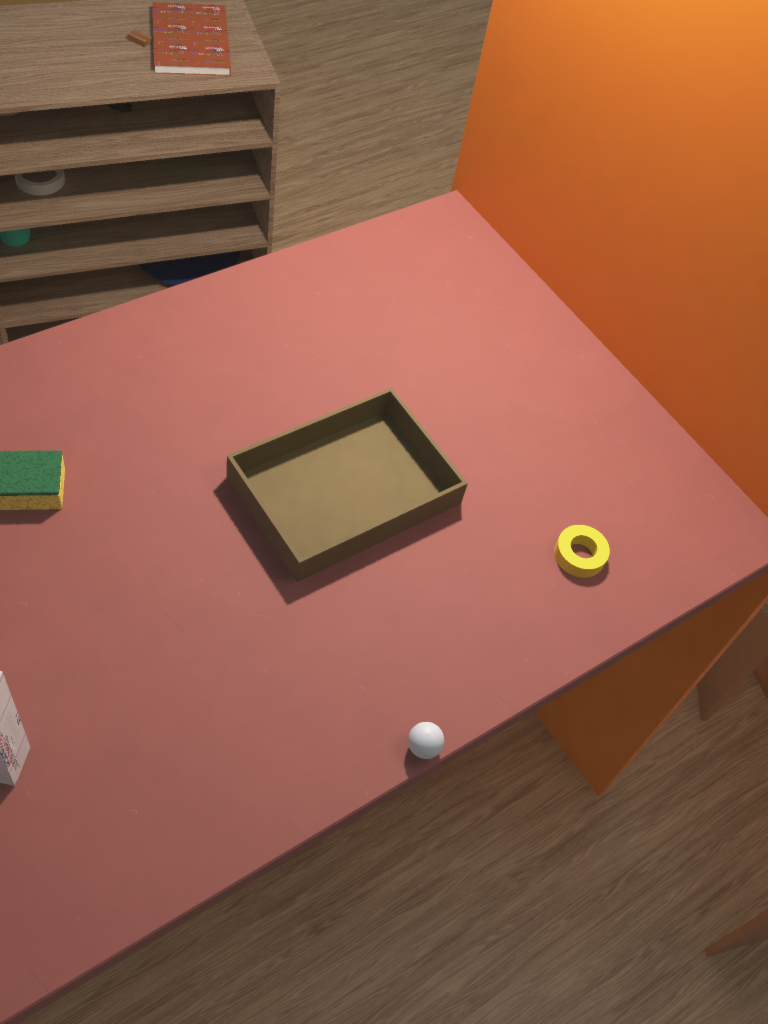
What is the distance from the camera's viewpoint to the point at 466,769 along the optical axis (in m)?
2.000

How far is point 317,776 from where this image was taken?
3.500 ft

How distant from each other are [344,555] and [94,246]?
4.426 feet

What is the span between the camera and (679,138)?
1.204 m

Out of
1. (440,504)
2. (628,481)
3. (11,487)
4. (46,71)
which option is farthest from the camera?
(46,71)

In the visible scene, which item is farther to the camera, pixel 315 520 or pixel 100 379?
pixel 100 379

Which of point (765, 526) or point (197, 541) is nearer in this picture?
point (197, 541)

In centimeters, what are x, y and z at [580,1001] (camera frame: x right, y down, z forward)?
(32.9, 82.0, 179.4)

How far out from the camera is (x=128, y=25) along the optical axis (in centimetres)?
206.4

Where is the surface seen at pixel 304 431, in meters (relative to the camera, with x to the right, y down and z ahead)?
(-0.094, -0.095, 1.269)

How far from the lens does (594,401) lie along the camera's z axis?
55.11 inches

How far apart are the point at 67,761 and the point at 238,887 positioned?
20.6cm

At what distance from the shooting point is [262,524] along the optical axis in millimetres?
1213

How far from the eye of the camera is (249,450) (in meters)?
1.234

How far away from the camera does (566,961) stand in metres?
1.827

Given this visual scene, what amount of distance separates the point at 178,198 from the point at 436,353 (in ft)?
3.333

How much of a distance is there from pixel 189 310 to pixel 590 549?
1.971 feet
